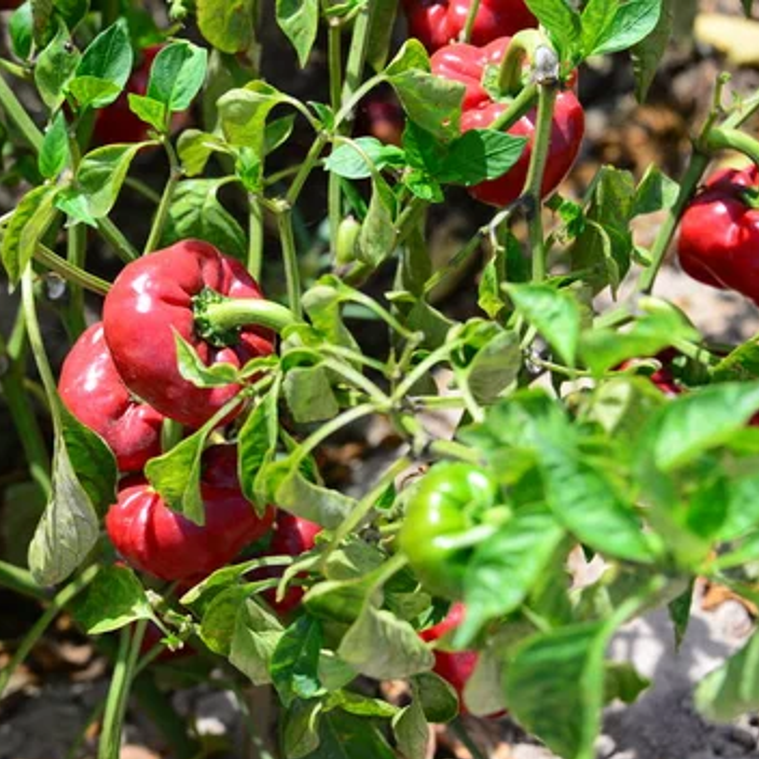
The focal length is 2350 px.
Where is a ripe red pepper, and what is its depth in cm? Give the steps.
Position in the image: (171, 313)
Endpoints: (175, 419), (184, 240)
Size in the image = sqrt((184 - 175)^2 + (419 - 240)^2) = 179 px
Real size: about 7.7 cm
Depth = focal length * real size / size in the image = 2350 * 7.7 / 179 = 101.1 cm
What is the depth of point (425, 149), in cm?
100.3
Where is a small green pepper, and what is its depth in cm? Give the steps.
Position in the image: (447, 525)
Endpoints: (430, 591), (464, 464)
Size in the image = sqrt((464 - 430)^2 + (591 - 464)^2) = 131 px
Real size: about 4.6 cm
Depth = focal length * real size / size in the image = 2350 * 4.6 / 131 = 82.5 cm
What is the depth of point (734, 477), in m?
0.77
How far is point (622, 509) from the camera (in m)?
0.77
